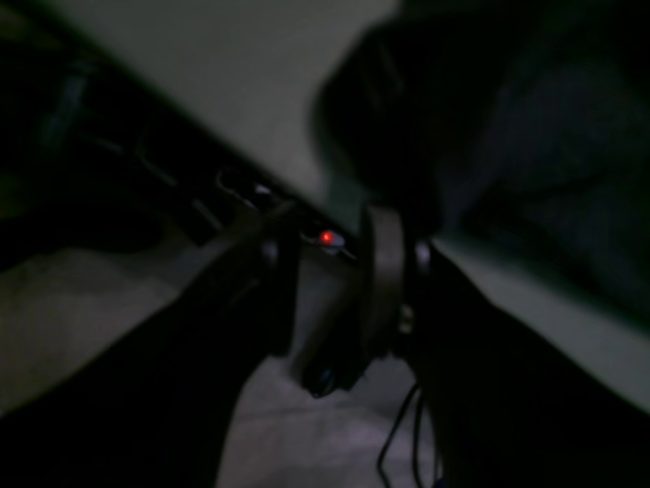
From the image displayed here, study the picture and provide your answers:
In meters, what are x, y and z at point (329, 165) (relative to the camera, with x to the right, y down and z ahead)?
(0.002, -0.028, 0.131)

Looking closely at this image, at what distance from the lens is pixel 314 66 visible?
0.404 ft

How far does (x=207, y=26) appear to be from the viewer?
0.12 meters

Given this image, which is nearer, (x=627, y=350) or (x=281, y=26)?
(x=281, y=26)

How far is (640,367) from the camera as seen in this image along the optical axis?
0.15m

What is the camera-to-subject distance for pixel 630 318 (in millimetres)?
147

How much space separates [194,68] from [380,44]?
0.204 feet

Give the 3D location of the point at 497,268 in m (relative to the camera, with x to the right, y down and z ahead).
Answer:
(0.065, 0.009, 0.136)

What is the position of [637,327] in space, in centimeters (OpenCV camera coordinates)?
(13.0, 3.5, 14.8)

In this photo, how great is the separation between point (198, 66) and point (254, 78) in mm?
19

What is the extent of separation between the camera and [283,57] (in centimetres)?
12.3

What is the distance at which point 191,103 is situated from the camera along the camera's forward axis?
0.13 meters

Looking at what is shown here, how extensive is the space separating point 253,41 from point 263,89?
0.01 meters

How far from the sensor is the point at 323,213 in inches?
5.30

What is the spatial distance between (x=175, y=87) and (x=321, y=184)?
59 mm

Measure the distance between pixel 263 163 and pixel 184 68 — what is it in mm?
40

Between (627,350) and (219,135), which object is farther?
(627,350)

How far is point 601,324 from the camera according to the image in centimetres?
14.8

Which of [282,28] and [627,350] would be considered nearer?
[282,28]

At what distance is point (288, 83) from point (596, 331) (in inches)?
6.15

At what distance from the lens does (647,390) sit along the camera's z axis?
15.4 centimetres
